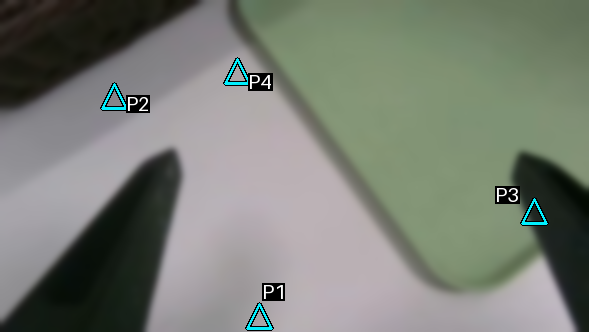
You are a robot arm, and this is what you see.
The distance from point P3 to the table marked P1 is 19.0 cm.
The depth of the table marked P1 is 26.4 cm.
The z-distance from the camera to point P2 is 31.0 cm.
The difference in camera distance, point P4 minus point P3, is 20.2 cm.
